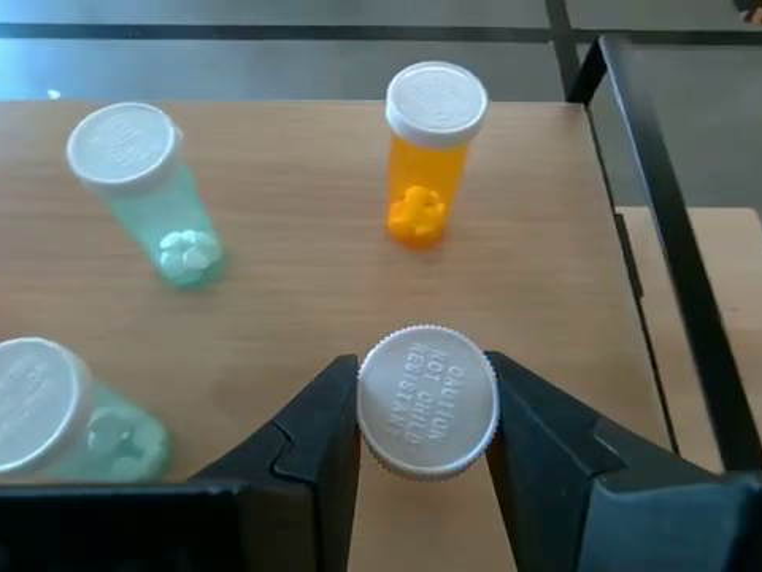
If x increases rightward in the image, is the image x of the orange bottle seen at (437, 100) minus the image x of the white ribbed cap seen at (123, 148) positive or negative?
Positive.
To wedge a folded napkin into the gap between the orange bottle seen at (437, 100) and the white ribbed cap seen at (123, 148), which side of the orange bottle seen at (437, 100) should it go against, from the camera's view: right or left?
Left.
